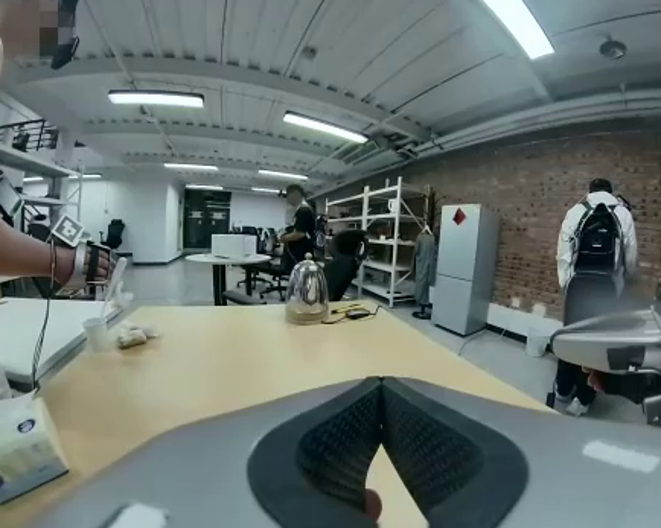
How far does pixel column 309, row 274 lie from the point of view of this shot in centimeters? Answer: 78 cm
Please report the distance between the lens and pixel column 367, row 288. Use centimeters. Answer: 401 cm
Which of the two, pixel column 494, row 209 or pixel column 494, row 90, is further from the camera? Answer: pixel column 494, row 209
Depth of pixel column 514, row 321 from the viewer in centimeters? Answer: 213 cm
Which is nearer in depth, pixel column 421, row 222 or pixel column 192, row 245? Answer: pixel column 421, row 222
